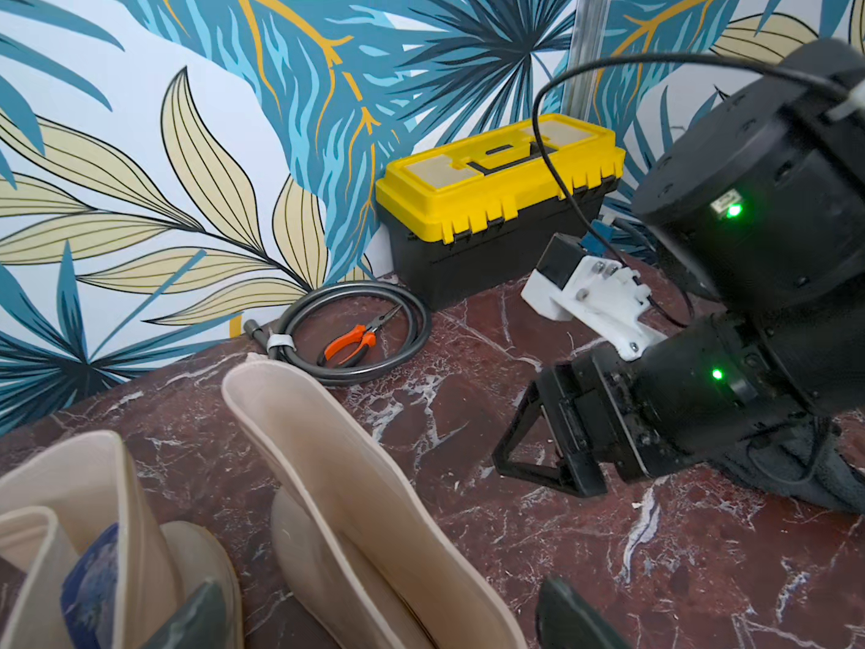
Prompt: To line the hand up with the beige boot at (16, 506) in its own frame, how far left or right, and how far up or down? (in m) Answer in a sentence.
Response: To line the gripper up with the beige boot at (16, 506) in its own frame, it should move 0.161 m left and 0.048 m down.

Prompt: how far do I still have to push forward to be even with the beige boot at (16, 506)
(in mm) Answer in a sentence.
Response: The axial distance from the jaws to the beige boot at (16, 506) is 73 mm.

